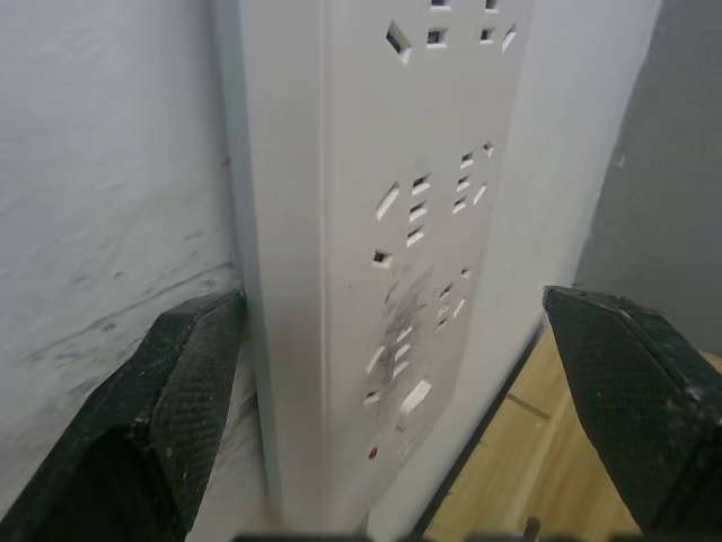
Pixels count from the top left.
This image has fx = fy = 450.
Pixel [432, 506] or pixel [578, 379], which one's closer?
A: pixel [578, 379]
B: pixel [432, 506]
Answer: A: pixel [578, 379]
How far are the white power strip at [384, 227] and pixel [243, 90] from each other?
A: 38 mm
B: 19 mm
C: 9 mm
Answer: A: 38 mm
How far does the camera sit from the white power strip at [384, 227]?
A: 93 mm
B: 46 mm
Answer: A: 93 mm
Could you check if pixel [266, 288] is closer to the camera than 220 mm?
A: No
B: Yes
Answer: B: Yes
